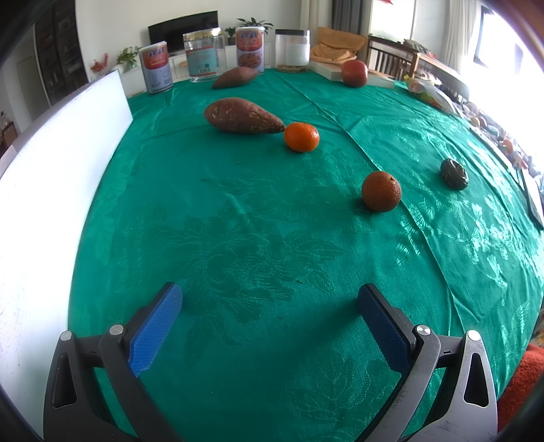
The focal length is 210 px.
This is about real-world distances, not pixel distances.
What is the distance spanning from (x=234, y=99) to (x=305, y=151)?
3.79 inches

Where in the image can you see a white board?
[51,176]

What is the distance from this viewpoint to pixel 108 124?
19.0 cm

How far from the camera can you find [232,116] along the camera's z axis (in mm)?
192

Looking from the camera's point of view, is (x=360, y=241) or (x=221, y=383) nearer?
(x=221, y=383)

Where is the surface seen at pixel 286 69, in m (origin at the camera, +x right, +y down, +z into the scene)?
(0.041, -0.375, 0.404)

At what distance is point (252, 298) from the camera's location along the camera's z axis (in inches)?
4.43

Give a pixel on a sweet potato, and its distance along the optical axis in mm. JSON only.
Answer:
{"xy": [243, 116], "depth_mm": 189}

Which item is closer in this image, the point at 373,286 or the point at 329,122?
the point at 373,286

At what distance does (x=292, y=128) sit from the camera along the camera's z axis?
177mm

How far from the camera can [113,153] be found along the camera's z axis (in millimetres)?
207

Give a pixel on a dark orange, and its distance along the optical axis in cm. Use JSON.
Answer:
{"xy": [380, 191], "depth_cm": 13.4}

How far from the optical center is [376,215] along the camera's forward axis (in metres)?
0.147

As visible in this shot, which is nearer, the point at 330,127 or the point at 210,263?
the point at 210,263

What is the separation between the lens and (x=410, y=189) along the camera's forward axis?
16.7cm

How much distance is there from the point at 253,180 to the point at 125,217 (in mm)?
114

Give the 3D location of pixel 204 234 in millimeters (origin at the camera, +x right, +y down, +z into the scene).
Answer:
(-44, 7, 137)

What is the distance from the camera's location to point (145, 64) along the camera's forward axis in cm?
28.6

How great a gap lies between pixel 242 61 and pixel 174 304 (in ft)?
1.585
